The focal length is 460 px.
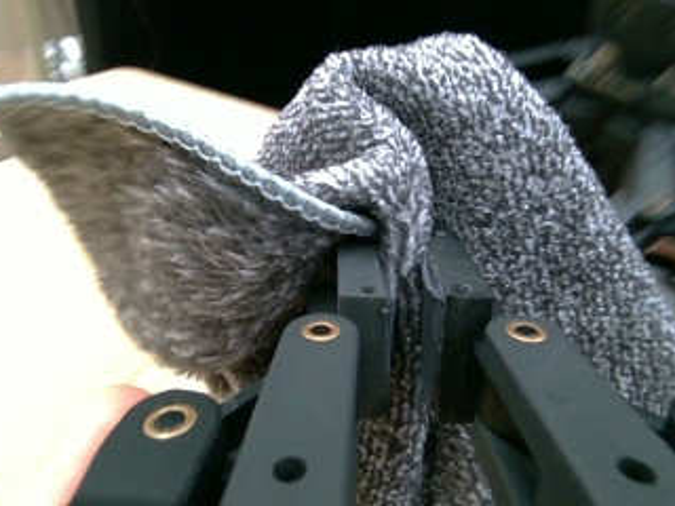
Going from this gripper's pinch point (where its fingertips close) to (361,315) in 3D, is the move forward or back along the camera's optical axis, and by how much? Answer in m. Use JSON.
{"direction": "back", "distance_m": 0.033}

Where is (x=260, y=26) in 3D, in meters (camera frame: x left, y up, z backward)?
(0.199, 0.587, -1.185)

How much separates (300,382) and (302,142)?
5.3 cm

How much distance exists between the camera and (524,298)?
0.325 ft

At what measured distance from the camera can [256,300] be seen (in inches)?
3.99

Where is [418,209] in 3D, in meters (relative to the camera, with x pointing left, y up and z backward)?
(-0.016, 0.009, -0.090)

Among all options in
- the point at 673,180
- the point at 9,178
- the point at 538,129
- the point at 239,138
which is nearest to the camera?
the point at 538,129

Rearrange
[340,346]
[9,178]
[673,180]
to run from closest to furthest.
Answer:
[340,346], [673,180], [9,178]

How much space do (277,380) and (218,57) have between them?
55.08 inches

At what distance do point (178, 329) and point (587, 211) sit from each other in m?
0.093

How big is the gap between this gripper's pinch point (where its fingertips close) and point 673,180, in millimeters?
109

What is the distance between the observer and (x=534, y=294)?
9.9 centimetres

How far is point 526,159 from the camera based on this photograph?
0.093 metres

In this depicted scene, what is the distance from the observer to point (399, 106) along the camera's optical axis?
9.4 cm

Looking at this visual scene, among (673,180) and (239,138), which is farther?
(239,138)

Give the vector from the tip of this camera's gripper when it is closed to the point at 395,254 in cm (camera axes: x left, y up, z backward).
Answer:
(0.1, 0.2, 1.9)

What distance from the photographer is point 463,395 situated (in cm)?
8.4

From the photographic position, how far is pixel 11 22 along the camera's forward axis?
4.924ft

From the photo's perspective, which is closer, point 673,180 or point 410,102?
point 410,102

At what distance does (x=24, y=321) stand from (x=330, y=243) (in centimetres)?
23.3

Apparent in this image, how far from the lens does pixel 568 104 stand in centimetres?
18.4

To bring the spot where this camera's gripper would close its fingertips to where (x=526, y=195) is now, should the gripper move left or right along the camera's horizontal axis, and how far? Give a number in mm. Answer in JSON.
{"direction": "right", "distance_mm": 27}

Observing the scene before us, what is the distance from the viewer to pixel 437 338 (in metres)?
0.081

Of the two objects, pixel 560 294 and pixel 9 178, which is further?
pixel 9 178

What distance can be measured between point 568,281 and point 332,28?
113.3 cm

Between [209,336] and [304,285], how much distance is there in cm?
2.5

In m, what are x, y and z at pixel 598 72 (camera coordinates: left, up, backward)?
(-0.107, 0.074, -0.184)
